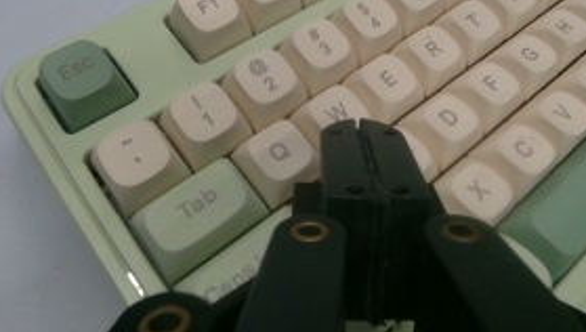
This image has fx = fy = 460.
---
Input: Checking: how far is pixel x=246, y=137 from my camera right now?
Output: 11.8 cm.
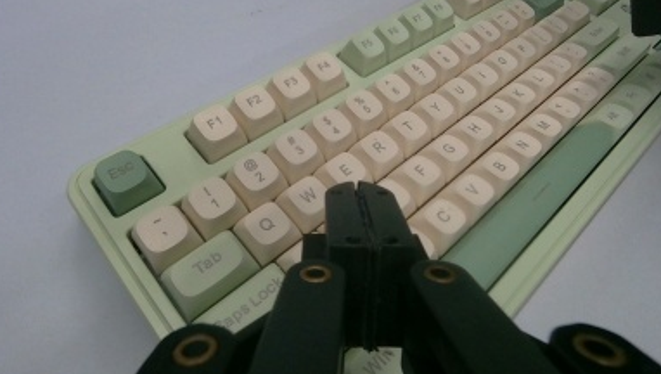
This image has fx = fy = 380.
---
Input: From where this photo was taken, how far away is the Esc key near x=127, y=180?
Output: 12.6 cm.
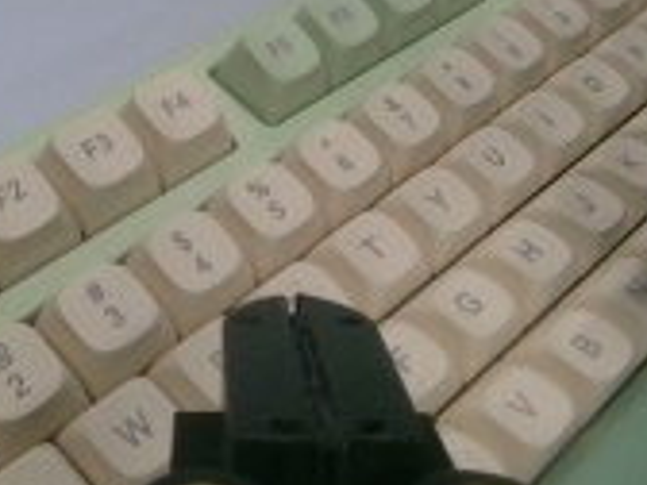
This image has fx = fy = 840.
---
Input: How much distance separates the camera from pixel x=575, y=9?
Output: 21.3 cm.
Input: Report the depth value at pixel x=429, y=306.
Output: 15.2 cm.
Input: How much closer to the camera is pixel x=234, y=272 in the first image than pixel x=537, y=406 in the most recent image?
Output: 4.2 cm.
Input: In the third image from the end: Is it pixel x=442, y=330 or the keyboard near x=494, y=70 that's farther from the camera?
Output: The keyboard near x=494, y=70.
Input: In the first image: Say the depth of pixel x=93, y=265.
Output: 13.0 cm.
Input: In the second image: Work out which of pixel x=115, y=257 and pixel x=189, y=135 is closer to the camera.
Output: Pixel x=115, y=257.
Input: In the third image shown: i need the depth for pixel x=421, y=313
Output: 15.1 cm.
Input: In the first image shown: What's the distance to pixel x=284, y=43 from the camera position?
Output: 12.7 cm.
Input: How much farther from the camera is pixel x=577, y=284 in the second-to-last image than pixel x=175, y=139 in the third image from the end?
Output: 4.7 cm.
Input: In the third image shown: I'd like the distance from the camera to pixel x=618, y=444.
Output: 14.3 cm.
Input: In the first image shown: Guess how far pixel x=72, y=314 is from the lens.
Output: 12.4 cm.
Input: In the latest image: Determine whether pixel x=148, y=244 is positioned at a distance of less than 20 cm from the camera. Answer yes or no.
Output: Yes.
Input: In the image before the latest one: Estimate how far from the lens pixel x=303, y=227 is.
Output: 13.3 cm.
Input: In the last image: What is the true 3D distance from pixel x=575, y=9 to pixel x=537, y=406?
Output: 11.0 cm.
